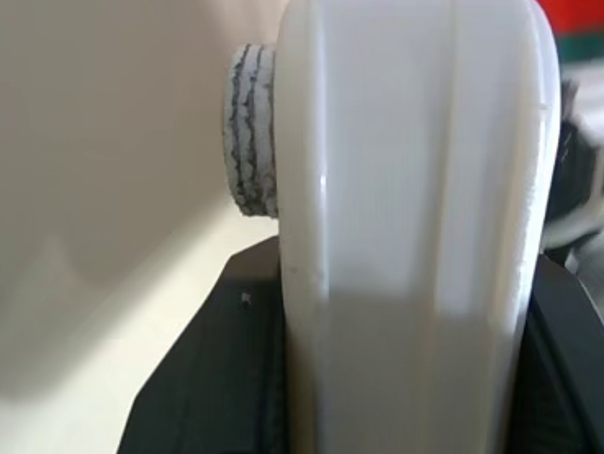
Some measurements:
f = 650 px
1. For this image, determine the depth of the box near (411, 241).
2.4 in
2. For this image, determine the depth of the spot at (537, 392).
2.4 in
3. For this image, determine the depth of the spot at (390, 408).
2.6 in
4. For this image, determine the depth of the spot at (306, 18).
2.4 in
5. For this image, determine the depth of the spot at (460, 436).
2.6 in
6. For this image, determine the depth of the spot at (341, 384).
2.6 in
